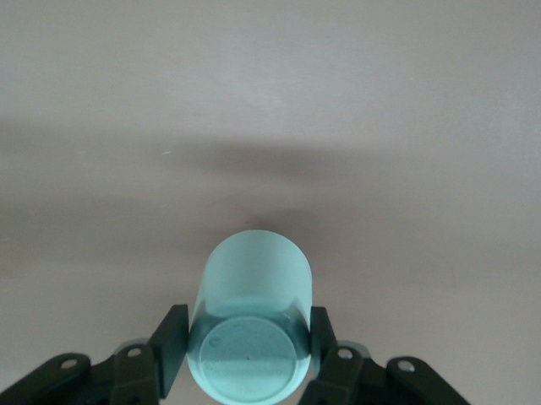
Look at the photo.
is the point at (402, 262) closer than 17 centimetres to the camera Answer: no
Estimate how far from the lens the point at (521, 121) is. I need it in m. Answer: It's 0.333 metres away.
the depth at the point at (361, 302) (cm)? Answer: About 38.3 centimetres from the camera.
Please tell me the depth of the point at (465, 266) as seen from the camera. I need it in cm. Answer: It's about 37.3 centimetres away.
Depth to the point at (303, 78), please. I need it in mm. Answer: It's about 320 millimetres away.
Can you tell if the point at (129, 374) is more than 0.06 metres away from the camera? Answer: yes
